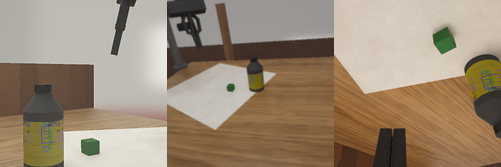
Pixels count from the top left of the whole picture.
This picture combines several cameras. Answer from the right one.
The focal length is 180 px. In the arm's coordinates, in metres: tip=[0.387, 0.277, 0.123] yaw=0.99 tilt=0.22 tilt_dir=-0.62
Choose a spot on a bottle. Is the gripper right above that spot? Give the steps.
Bottle: at (492, 94)
Spot straight below the gripper: (401, 8)
Offset right in the image ≈ 0.145 m
Offset up in the image ≈ -0.090 m
Image right, in the arm's axes = (cos(yaw), sin(yaw)) = (cos(0.99), sin(0.99)) = (0.549, 0.836)
Image up, in the arm's axes = (-sin(yaw), cos(yaw)) = (-0.836, 0.549)
Move = offset right × image right + offset up × image up = 0.145 × (0.549, 0.836) + (-0.090) × (-0.836, 0.549) = (0.155, 0.072) m
Goal = tip + move = (0.387, 0.277) + (0.155, 0.072) = (0.542, 0.349) m
Length of the move = √(0.155² + 0.072²) = 0.171 m
Lined up (within 0.02 m)? 0.171 ≥ 0.02, so no
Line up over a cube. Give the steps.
Cube: at (444, 40)
Spot straight below the gripper: (401, 8)
Offset right in the image ≈ 0.069 m
Offset up in the image ≈ -0.038 m
Image right, in the arm's axes = (cos(yaw), sin(yaw)) = (cos(0.99), sin(0.99)) = (0.549, 0.836)
Image up, in the arm's axes = (-sin(yaw), cos(yaw)) = (-0.836, 0.549)
Move = offset right × image right + offset up × image up = 0.069 × (0.549, 0.836) + (-0.038) × (-0.836, 0.549) = (0.070, 0.037) m
Goal = tip + move = (0.387, 0.277) + (0.070, 0.037) = (0.457, 0.314) m
Length of the move = √(0.070² + 0.037²) = 0.079 m
Lined up before moving (within 0.02 m)? 0.079 ≥ 0.02, so no
